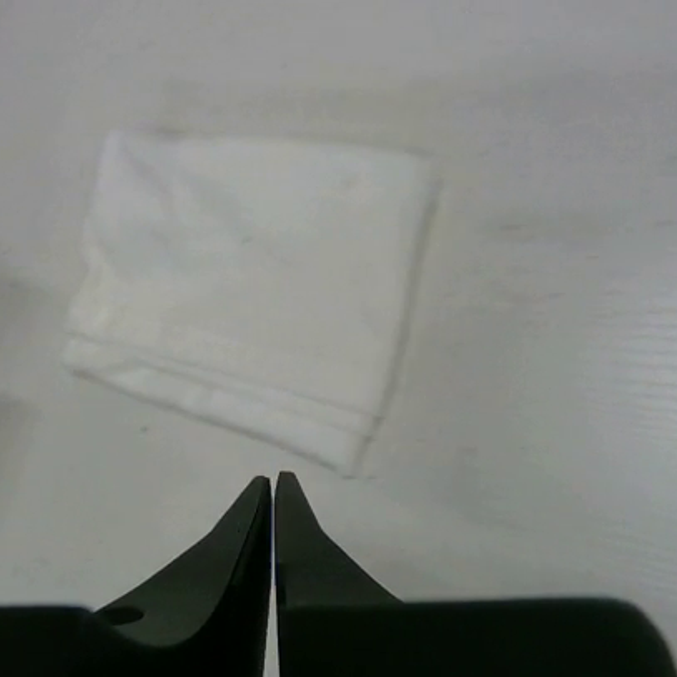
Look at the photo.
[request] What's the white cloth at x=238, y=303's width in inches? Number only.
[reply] 5.3
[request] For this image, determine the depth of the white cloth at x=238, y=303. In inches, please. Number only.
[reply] 12.0
